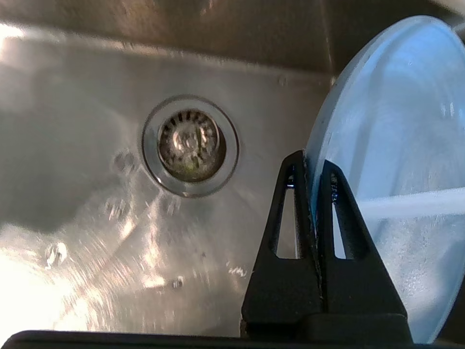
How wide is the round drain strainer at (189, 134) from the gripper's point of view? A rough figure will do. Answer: ~112 millimetres
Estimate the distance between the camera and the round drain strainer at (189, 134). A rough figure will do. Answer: ~360 millimetres
